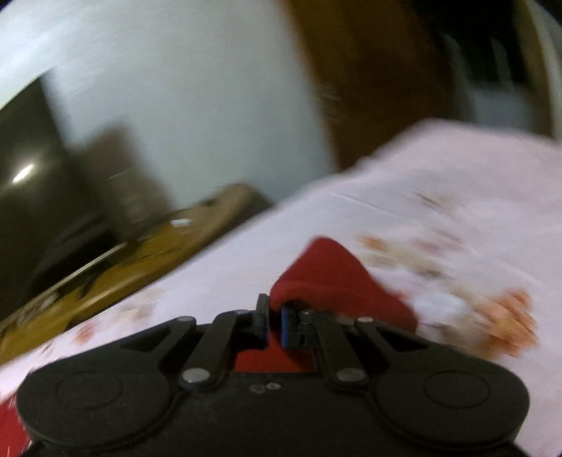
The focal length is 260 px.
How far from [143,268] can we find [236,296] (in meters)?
0.53

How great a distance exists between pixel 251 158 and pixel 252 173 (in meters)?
0.07

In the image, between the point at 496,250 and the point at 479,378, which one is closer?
the point at 479,378

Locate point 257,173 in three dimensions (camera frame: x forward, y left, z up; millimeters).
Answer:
(1200, 83, 323)

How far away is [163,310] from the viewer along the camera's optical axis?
0.36 m

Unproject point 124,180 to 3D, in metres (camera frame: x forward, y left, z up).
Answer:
(0.848, 0.567, 0.232)

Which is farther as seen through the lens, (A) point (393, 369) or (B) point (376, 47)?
(B) point (376, 47)

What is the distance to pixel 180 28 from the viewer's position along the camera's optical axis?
796mm

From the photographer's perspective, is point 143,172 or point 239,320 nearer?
point 239,320

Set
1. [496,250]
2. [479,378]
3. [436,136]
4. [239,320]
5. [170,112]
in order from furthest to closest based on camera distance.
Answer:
1. [170,112]
2. [436,136]
3. [496,250]
4. [239,320]
5. [479,378]

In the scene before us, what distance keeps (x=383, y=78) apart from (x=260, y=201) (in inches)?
36.22

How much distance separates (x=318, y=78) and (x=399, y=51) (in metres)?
0.59

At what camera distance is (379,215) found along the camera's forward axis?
372 mm

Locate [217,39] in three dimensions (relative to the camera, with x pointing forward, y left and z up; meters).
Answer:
(0.880, 0.253, 0.896)

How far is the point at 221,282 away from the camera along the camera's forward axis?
1.231 ft

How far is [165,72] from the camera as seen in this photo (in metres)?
0.87

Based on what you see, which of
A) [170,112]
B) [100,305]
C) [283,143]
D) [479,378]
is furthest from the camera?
[283,143]

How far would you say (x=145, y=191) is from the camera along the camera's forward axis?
966 mm

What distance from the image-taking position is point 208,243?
79.1cm

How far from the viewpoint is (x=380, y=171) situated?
49.2 cm

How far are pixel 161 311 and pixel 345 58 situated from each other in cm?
126.8

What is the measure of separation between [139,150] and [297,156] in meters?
0.74

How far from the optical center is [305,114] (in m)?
1.18
